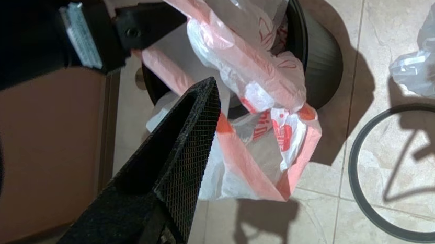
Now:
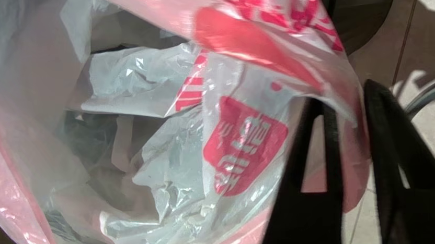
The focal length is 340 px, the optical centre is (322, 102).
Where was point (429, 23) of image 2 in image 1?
[364, 85]
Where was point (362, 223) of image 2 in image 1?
[339, 226]
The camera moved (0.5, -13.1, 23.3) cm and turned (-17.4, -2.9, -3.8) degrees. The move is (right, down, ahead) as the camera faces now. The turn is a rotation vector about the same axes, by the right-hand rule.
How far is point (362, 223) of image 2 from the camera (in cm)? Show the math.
Match in image 1: (339, 226)
Lens distortion: small
Corrected for the turn = (339, 226) rotated by (17.4, 2.9, 3.8) degrees = (350, 119)
Disparity in y = 119 - 223 = -104 px
Pixels from centre = 119 - 102 = 17 px
Depth = (focal length · move down - pixels from centre · move ahead) / disparity = (340 · (-13.1) - 17 · 23.3) / (-104) = (-4454 - 396.1) / (-104) = -4850.1 / (-104) = 46.6 cm
